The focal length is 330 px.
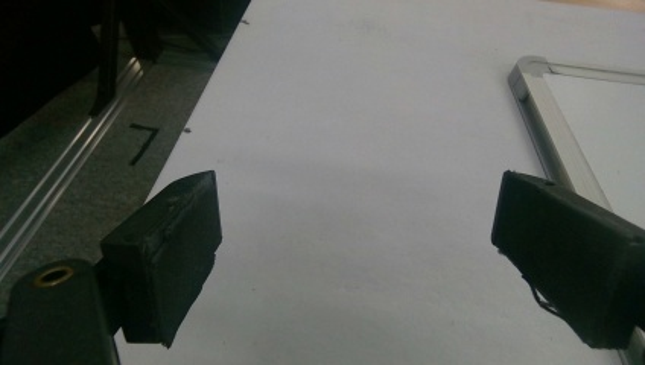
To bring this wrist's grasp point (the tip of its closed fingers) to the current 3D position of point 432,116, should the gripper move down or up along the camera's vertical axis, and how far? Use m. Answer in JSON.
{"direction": "up", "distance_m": 0.048}

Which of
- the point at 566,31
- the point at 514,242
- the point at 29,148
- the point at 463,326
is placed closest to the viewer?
the point at 514,242

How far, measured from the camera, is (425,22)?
0.281 m

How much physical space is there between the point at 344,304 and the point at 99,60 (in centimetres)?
119.9

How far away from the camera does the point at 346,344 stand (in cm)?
12.5

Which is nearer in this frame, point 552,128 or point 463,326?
point 463,326

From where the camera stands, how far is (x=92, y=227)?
855mm

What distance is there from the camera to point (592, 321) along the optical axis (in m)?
0.065

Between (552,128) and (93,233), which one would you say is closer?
(552,128)

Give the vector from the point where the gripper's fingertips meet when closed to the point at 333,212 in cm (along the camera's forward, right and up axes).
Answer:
(4.7, -0.4, -0.8)

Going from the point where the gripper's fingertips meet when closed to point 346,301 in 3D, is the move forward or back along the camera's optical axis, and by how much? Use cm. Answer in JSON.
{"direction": "forward", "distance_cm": 2.2}

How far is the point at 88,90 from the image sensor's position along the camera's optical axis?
115.4 cm

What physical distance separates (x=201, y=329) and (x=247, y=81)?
0.489 feet

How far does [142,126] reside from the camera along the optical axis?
1081 millimetres

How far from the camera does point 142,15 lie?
3.761 ft

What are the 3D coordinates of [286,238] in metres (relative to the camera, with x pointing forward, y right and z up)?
(0.149, -0.015, -0.025)

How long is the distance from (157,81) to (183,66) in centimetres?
12.7

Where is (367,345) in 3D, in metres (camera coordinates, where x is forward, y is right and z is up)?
(0.125, 0.018, -0.063)

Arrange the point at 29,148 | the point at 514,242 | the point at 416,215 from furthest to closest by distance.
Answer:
the point at 29,148 → the point at 416,215 → the point at 514,242

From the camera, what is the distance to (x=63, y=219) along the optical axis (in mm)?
862

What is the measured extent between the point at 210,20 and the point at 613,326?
1.464 metres

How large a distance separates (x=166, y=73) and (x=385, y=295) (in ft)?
4.472

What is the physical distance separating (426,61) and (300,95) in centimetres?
10.5

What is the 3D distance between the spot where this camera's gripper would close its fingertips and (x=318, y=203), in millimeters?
51

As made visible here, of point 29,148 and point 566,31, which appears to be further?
point 29,148

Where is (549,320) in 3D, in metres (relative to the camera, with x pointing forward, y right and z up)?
(0.137, 0.096, -0.058)

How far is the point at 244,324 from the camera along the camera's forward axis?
12.5 cm
